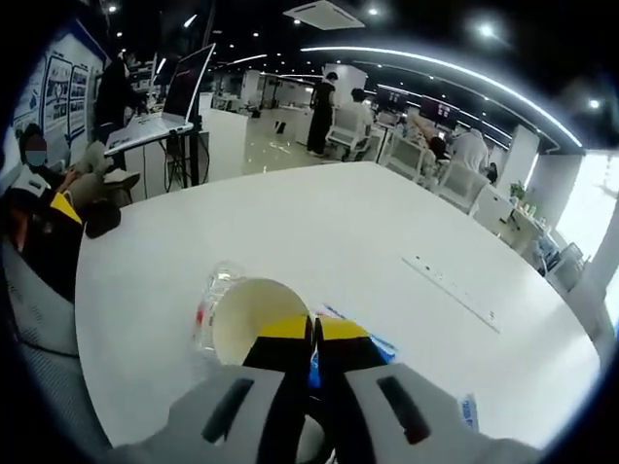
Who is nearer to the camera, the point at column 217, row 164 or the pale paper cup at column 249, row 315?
The pale paper cup at column 249, row 315, by the look of it.
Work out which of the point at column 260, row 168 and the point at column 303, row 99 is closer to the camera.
The point at column 260, row 168, it seems.
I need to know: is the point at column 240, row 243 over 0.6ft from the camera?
yes
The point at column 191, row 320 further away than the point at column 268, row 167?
no
